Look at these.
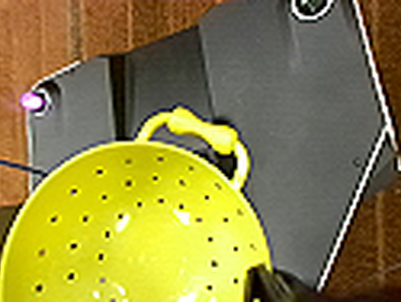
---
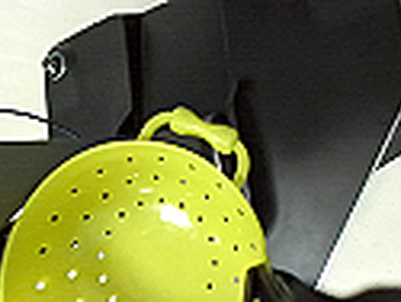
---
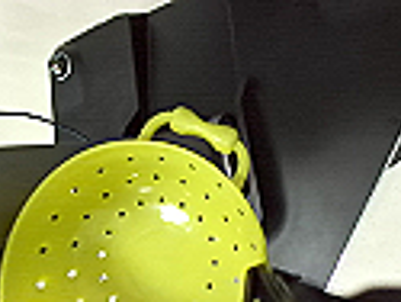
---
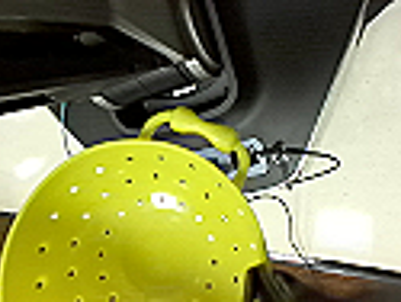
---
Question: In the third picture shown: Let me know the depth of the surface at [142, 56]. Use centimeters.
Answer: 54.2 centimetres

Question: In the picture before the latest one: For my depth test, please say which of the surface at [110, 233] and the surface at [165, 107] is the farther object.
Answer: the surface at [165, 107]

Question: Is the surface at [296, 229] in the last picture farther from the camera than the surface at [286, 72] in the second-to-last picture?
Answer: yep

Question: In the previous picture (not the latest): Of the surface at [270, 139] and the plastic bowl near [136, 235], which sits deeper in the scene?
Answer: the surface at [270, 139]

